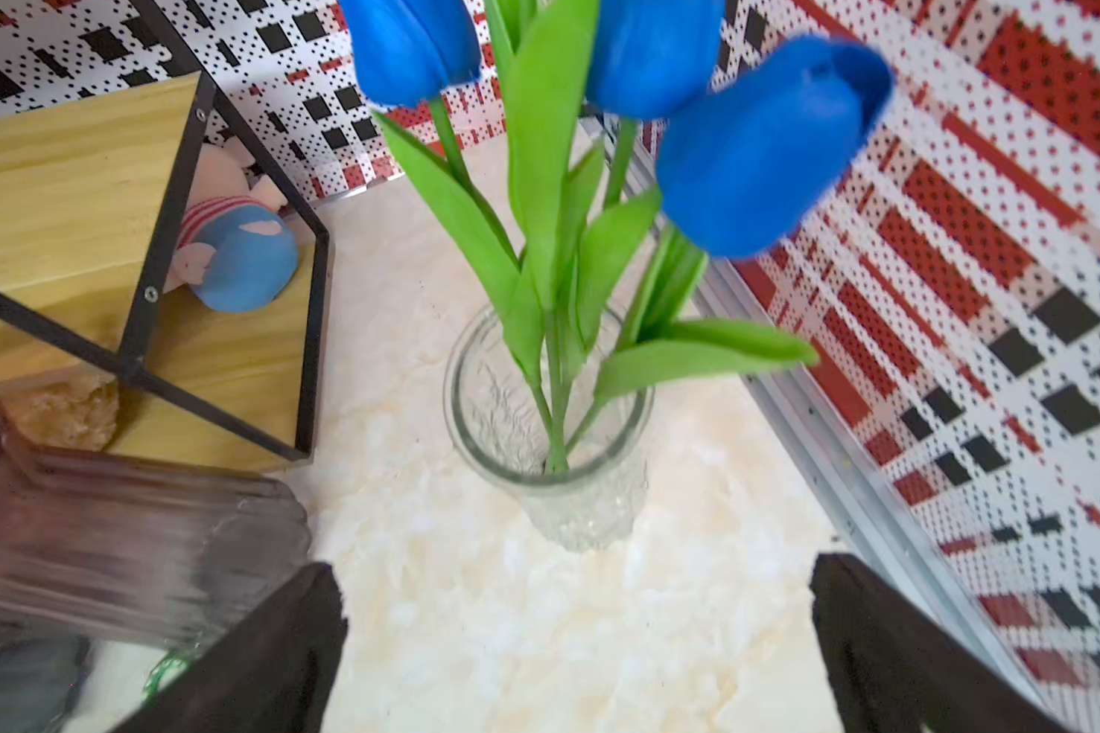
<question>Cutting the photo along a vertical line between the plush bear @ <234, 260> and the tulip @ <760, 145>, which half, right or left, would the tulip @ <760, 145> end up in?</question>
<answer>Right</answer>
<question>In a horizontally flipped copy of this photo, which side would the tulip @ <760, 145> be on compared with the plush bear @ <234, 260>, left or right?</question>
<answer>Left</answer>
